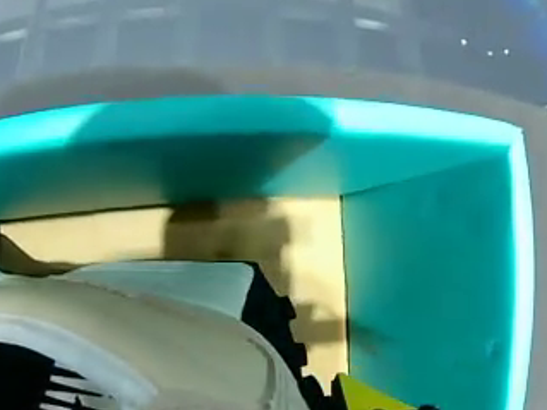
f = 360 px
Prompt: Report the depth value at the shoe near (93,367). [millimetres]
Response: 67 mm or so.

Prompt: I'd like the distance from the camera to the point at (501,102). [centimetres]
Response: I'd say 26.8 cm.

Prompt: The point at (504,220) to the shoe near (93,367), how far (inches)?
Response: It comes to 4.5 in.

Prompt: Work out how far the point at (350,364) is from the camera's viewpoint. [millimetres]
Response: It's about 208 mm away.

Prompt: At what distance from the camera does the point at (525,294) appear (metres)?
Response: About 0.087 m from the camera.

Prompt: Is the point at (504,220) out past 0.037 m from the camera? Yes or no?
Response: Yes.

